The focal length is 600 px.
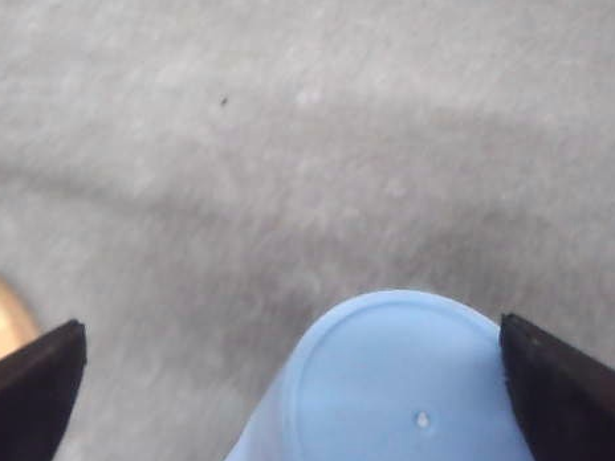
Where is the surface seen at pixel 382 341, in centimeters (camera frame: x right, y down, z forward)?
(1.3, 2.0, 10.9)

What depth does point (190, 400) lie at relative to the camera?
23.2 centimetres

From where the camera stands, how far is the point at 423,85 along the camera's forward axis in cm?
26.8

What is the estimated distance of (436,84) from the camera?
0.27m

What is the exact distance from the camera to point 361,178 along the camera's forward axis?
10.07 inches

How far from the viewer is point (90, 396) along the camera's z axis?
23.6cm

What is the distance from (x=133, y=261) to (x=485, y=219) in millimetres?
147

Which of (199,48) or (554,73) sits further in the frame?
(199,48)

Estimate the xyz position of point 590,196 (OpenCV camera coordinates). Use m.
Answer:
(0.113, -0.014, 0.243)

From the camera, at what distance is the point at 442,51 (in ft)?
0.90

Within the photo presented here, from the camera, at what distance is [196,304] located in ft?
0.80

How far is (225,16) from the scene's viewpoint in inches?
11.52

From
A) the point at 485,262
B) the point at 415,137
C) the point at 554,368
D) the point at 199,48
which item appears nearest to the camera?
the point at 554,368

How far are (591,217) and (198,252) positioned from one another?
159 mm

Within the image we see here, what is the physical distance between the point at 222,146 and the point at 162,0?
0.305ft

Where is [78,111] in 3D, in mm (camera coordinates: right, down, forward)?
(-109, -57, 282)

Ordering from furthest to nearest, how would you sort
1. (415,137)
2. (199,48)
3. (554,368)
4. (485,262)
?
(199,48) > (415,137) > (485,262) > (554,368)

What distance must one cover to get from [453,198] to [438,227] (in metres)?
0.01

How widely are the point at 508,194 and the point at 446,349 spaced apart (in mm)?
151

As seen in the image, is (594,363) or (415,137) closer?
(594,363)

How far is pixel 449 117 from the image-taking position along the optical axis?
261 millimetres

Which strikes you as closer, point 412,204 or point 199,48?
point 412,204

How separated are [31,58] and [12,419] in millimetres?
251
